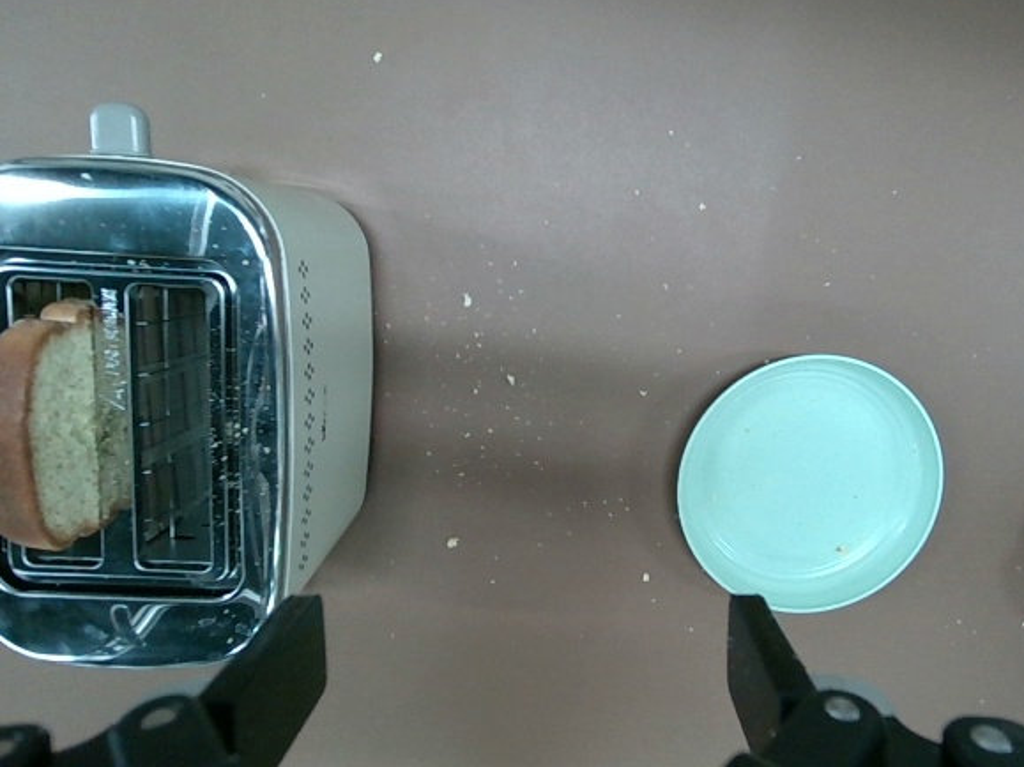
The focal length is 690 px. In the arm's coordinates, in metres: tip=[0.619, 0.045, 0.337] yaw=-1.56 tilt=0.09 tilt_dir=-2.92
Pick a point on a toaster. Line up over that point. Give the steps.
Toaster: pixel (225, 281)
Spot straight below the gripper: (549, 354)
Offset right in the image ≈ -0.142 m
Offset up in the image ≈ 0.071 m
Image right, in the arm's axes = (cos(yaw), sin(yaw)) = (cos(-1.56), sin(-1.56)) = (0.011, -1.000)
Image up, in the arm's axes = (-sin(yaw), cos(yaw)) = (1.000, 0.011)
Move = offset right * image right + offset up * image up = -0.142 * (0.011, -1.000) + 0.071 * (1.000, 0.011) = (0.069, 0.143) m
Target = tip + move = (0.619, 0.045) + (0.069, 0.143) = (0.688, 0.188) m
Length of the move = sqrt(0.069^2 + 0.143^2) = 0.159 m
Lined up to begin with (within 0.02 m)? 0.159 >= 0.02, so no
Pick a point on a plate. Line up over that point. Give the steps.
Plate: pixel (810, 467)
Spot straight below the gripper: (549, 354)
Offset right in the image ≈ 0.197 m
Offset up in the image ≈ -0.090 m
Image right, in the arm's axes = (cos(yaw), sin(yaw)) = (cos(-1.56), sin(-1.56)) = (0.011, -1.000)
Image up, in the arm's axes = (-sin(yaw), cos(yaw)) = (1.000, 0.011)
Move = offset right * image right + offset up * image up = 0.197 * (0.011, -1.000) + (-0.090) * (1.000, 0.011) = (-0.088, -0.198) m
Target = tip + move = (0.619, 0.045) + (-0.088, -0.198) = (0.531, -0.153) m
Length of the move = sqrt((-0.088)^2 + (-0.198)^2) = 0.217 m
Lined up to begin with (within 0.02 m)? 0.217 >= 0.02, so no
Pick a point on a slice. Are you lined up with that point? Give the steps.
Slice: pixel (64, 474)
Spot straight below the gripper: (549, 354)
Offset right in the image ≈ -0.206 m
Offset up in the image ≈ -0.010 m
Image right, in the arm's axes = (cos(yaw), sin(yaw)) = (cos(-1.56), sin(-1.56)) = (0.011, -1.000)
Image up, in the arm's axes = (-sin(yaw), cos(yaw)) = (1.000, 0.011)
Move = offset right * image right + offset up * image up = -0.206 * (0.011, -1.000) + (-0.010) * (1.000, 0.011) = (-0.012, 0.206) m
Target = tip + move = (0.619, 0.045) + (-0.012, 0.206) = (0.607, 0.251) m
Length of the move = sqrt((-0.012)^2 + 0.206^2) = 0.206 m
Lined up (within 0.02 m)? 0.206 >= 0.02, so no
